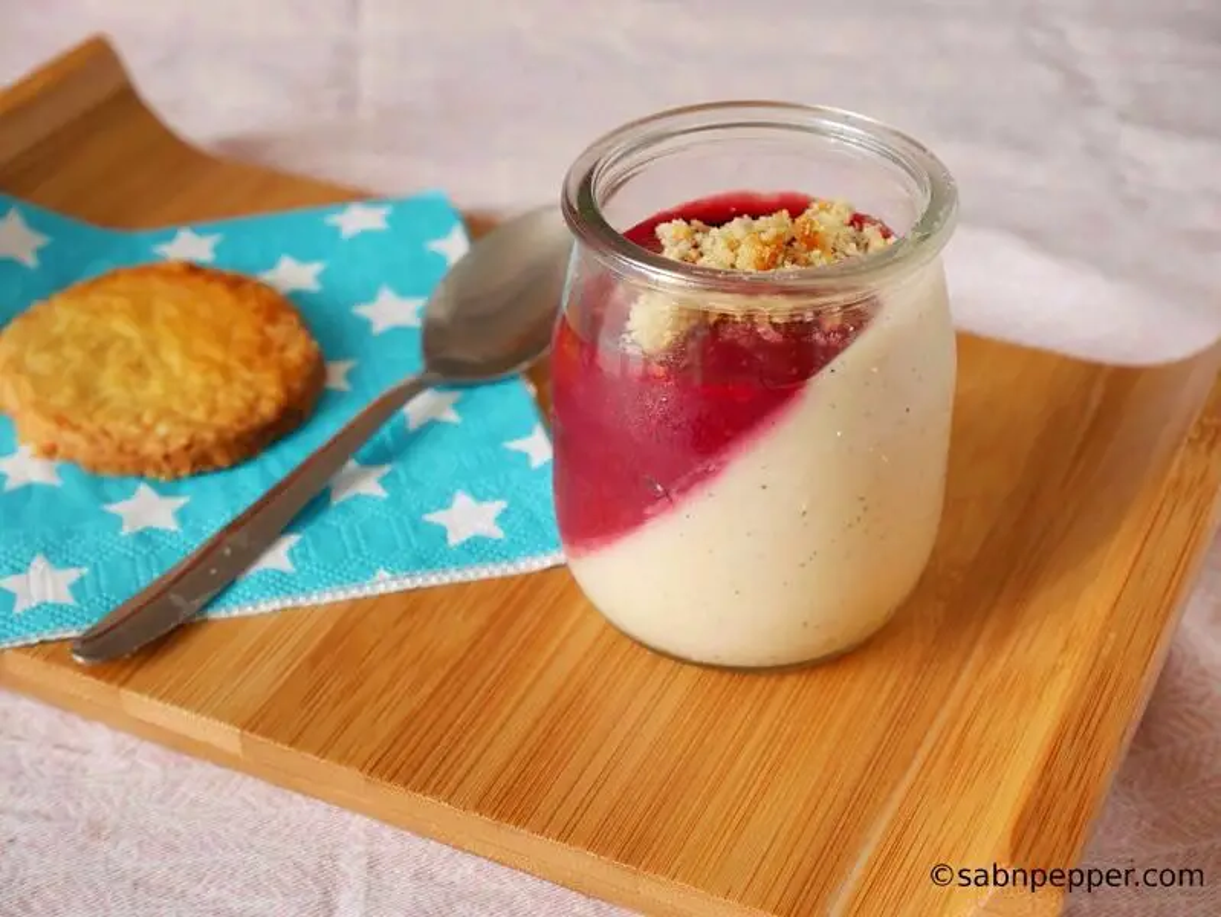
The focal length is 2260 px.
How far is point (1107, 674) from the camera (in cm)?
36.5
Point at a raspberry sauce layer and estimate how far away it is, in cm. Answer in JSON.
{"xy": [668, 392], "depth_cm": 36.1}
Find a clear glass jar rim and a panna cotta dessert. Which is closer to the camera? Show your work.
Clear glass jar rim: at (781, 119), depth ≈ 39.4 cm
Panna cotta dessert: at (749, 425), depth ≈ 35.8 cm
Depths: 35.8 < 39.4
Closer to the camera: panna cotta dessert
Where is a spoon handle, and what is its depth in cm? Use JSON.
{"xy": [237, 541], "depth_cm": 41.8}
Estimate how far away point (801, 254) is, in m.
0.365
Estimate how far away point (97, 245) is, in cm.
52.5
